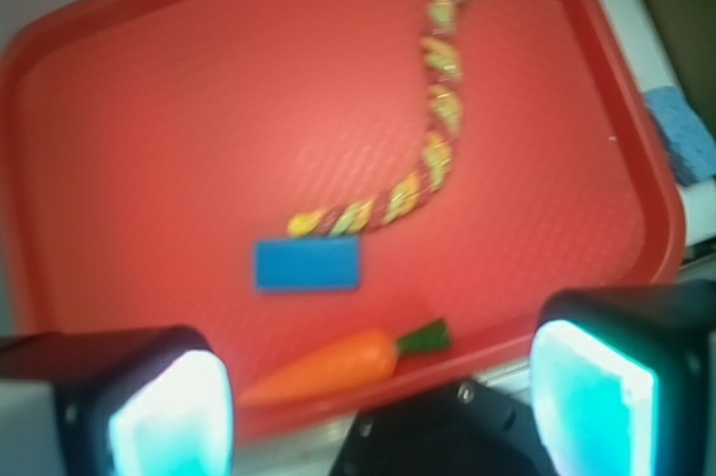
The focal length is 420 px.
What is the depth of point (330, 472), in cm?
23.6
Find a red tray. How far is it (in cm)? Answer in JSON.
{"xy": [235, 90], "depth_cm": 26.5}
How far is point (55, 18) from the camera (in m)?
0.263
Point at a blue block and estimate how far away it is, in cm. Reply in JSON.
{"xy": [292, 265], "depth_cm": 24.2}
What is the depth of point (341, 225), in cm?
24.7
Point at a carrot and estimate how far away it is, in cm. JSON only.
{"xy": [359, 360], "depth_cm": 23.0}
